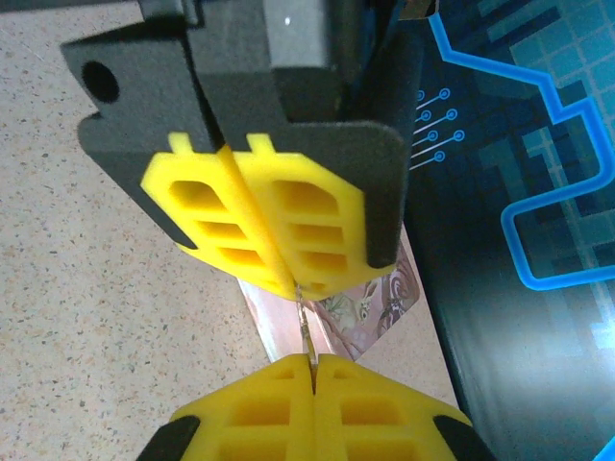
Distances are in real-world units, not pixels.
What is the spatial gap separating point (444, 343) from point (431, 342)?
2.15 inches

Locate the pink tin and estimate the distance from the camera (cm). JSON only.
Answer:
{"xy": [375, 303], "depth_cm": 37.0}

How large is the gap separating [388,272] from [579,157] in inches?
21.95

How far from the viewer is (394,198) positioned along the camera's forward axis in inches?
2.21

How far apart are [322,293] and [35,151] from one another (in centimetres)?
27.7

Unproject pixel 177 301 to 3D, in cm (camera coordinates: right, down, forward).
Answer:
(-11.0, 5.6, 31.4)

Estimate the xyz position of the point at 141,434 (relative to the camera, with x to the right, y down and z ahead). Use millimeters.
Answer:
(-120, 143, 267)

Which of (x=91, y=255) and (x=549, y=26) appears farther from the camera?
(x=549, y=26)

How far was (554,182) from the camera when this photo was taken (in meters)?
0.521

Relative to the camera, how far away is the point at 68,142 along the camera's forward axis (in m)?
0.288

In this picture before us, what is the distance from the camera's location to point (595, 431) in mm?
510

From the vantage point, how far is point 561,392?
20.95 inches

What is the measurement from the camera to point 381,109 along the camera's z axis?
5.0 cm

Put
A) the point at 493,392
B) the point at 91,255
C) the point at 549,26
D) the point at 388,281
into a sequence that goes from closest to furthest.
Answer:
the point at 91,255 → the point at 388,281 → the point at 549,26 → the point at 493,392

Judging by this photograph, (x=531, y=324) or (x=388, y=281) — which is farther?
(x=531, y=324)

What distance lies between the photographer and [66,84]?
29.9 centimetres

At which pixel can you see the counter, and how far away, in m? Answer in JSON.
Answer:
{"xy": [96, 317], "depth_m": 0.267}

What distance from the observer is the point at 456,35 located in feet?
1.935

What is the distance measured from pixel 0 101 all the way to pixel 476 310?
632 millimetres
